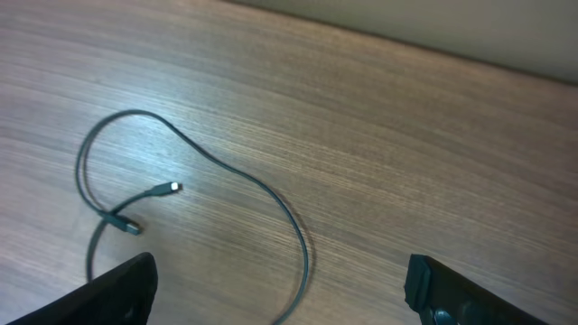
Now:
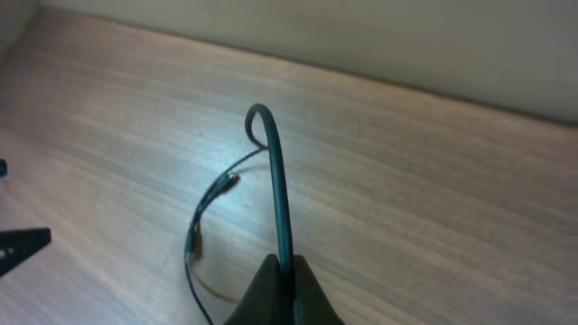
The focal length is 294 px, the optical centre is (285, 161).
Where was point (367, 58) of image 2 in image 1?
out of view
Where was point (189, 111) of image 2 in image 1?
[80, 55]
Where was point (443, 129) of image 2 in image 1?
[351, 62]
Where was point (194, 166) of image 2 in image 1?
[95, 118]
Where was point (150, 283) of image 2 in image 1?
[59, 248]
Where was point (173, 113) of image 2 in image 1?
[61, 58]
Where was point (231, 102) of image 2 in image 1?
[131, 43]
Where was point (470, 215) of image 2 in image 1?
[375, 141]
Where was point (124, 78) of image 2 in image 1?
out of view
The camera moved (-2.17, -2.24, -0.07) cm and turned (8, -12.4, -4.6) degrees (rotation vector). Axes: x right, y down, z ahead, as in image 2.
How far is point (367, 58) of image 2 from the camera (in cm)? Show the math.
Match in image 1: out of view, so can't triangulate
Depth ~ 34.5 cm
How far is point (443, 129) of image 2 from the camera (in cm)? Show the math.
Match in image 1: (351, 62)
Lens distortion: small
Without the rotation = (351, 62) rotated by (-8, 12.4, 4.6) degrees = (425, 109)
Disparity in y = 109 - 129 = -20 px
Pixels from centre = 109 - 161 = -52 px
Depth = (focal length * move down - pixels from centre * move ahead) / disparity = (294 * (-2.24) - (-52) * (-0.07)) / (-20) = (-658.56 - 3.64) / (-20) = -662.2 / (-20) = 33.1 cm
